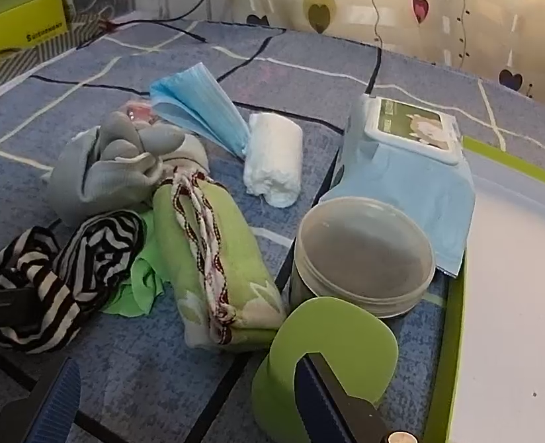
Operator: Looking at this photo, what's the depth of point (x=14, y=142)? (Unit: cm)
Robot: ~34.9 centimetres
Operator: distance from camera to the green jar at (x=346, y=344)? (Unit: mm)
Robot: ~149 millimetres
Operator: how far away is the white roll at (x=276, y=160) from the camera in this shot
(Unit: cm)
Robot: ~29.3 centimetres
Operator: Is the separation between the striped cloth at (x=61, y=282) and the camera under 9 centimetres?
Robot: No
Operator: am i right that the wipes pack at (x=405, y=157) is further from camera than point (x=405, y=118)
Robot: No
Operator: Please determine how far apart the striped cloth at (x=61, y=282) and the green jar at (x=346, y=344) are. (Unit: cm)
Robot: ~14.1 centimetres
